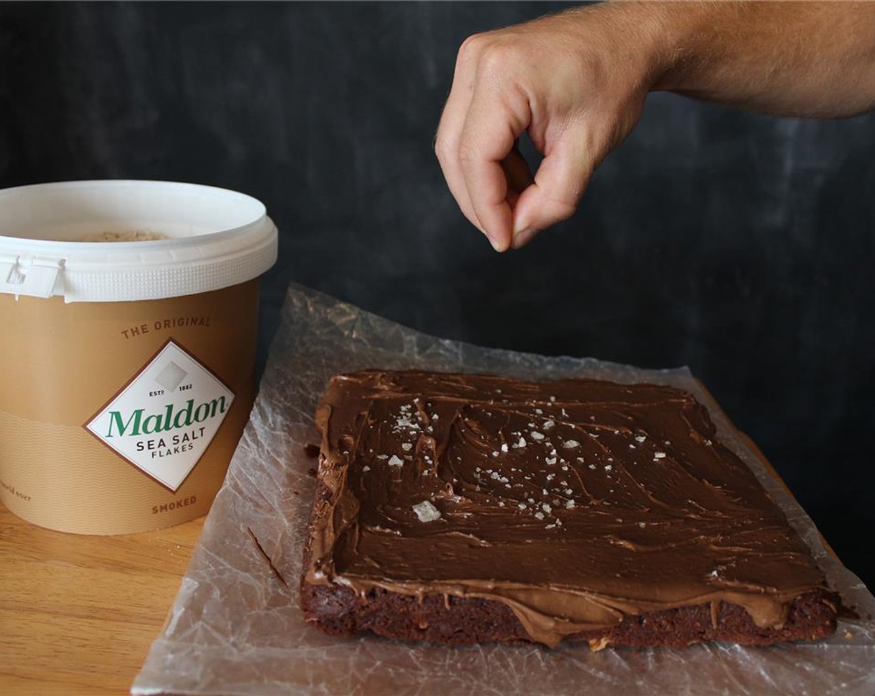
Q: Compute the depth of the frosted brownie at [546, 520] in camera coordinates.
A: Roughly 53.6cm
